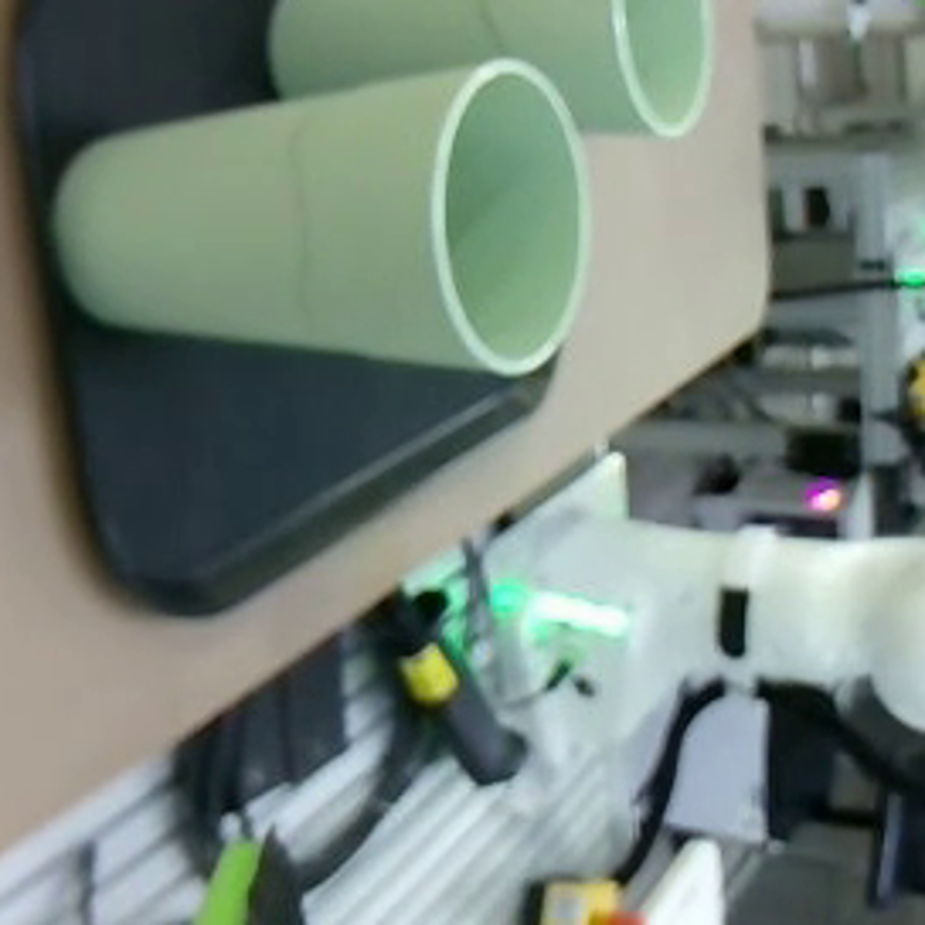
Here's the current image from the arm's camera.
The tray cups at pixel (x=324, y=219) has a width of 0.07 metres.
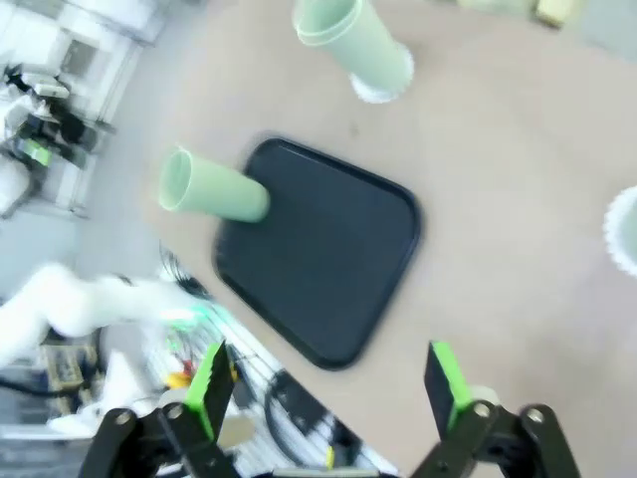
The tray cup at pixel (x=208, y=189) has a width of 0.07 metres.
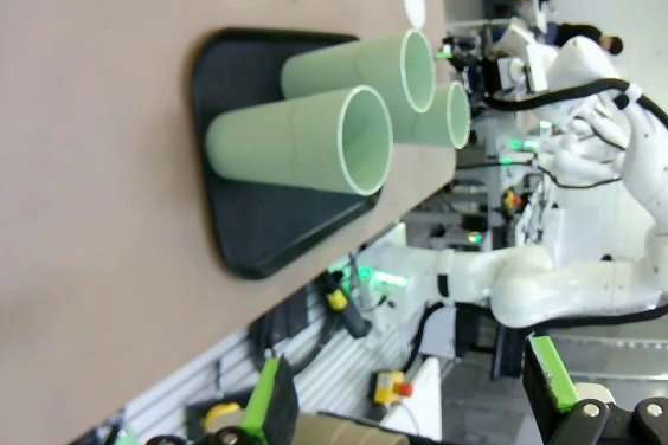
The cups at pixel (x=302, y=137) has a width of 0.07 metres.
